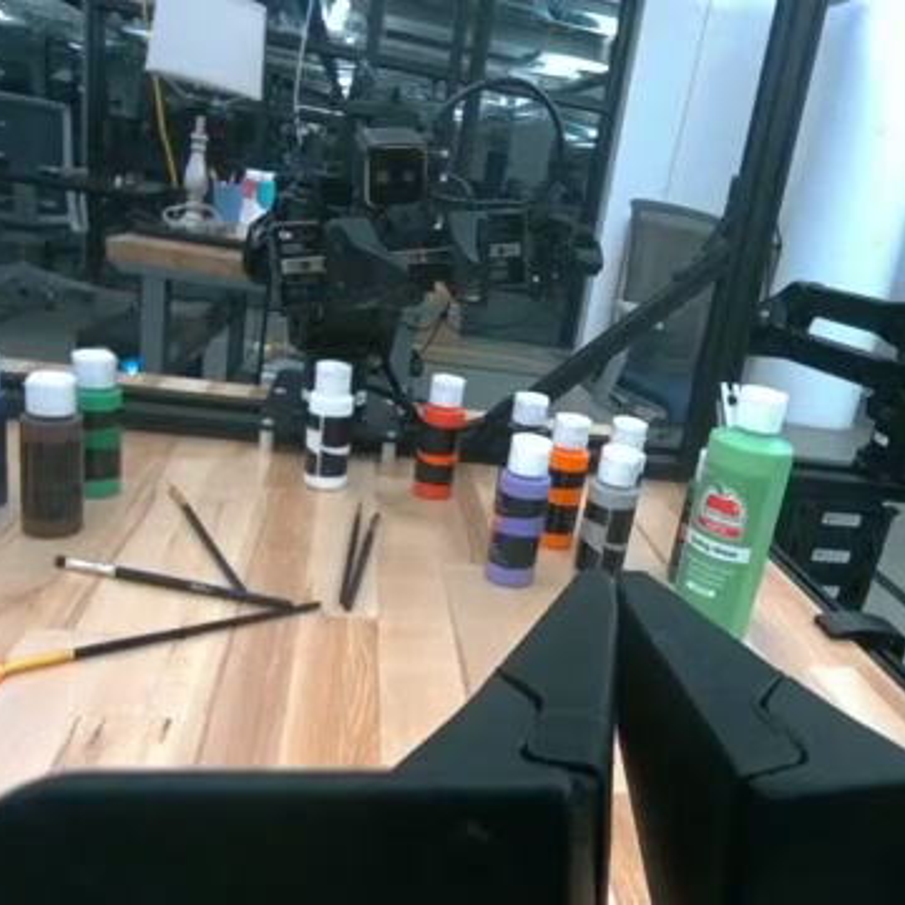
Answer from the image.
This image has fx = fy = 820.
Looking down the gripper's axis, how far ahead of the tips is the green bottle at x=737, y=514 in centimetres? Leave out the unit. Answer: 33.5
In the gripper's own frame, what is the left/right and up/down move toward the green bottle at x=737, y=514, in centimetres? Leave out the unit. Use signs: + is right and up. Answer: [9.5, -13.4]
